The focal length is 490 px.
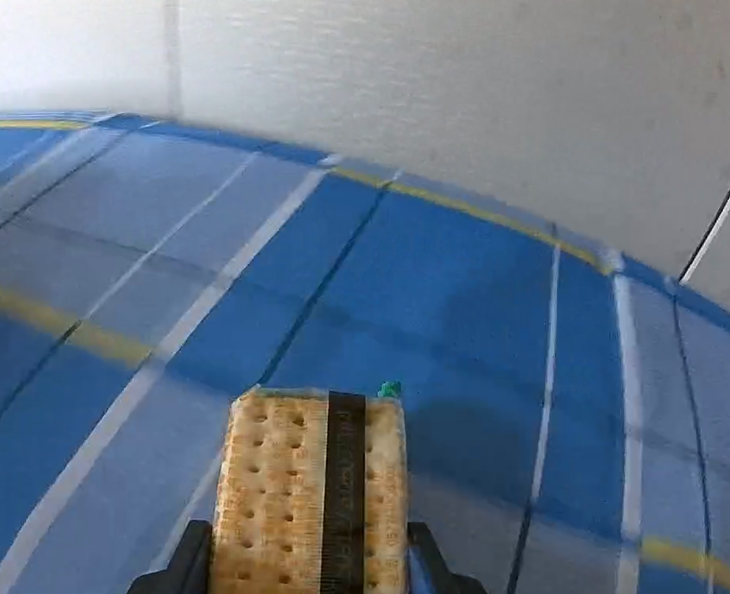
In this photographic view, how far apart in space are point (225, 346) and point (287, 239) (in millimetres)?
70

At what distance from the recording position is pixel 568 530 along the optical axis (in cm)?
13.4

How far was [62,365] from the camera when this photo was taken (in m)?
0.151

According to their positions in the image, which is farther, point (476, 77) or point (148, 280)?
point (476, 77)

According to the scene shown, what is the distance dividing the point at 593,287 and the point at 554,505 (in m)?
0.131

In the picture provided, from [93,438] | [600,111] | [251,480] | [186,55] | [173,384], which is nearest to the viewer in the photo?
[251,480]

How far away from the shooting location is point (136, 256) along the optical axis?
0.200 m

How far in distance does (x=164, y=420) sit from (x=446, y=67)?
257mm

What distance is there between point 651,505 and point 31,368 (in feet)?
0.770

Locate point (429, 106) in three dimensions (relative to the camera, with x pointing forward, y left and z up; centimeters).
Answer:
(29.8, -4.3, 12.5)

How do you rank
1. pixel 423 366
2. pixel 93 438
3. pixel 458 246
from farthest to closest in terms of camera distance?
pixel 458 246, pixel 423 366, pixel 93 438

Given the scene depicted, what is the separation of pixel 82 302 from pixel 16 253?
0.063m

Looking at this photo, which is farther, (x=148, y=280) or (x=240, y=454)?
(x=148, y=280)

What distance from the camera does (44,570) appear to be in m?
0.097

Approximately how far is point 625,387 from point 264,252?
16.8cm

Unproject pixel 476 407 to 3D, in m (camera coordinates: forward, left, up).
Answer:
(0.165, -0.040, -0.038)

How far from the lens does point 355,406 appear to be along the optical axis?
0.129 m

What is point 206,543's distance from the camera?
3.65 inches

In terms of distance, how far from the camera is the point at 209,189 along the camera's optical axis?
9.72 inches

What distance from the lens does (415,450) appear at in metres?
0.148

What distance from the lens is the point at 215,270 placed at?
0.199m

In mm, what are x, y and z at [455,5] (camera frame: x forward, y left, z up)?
(252, -58, 178)
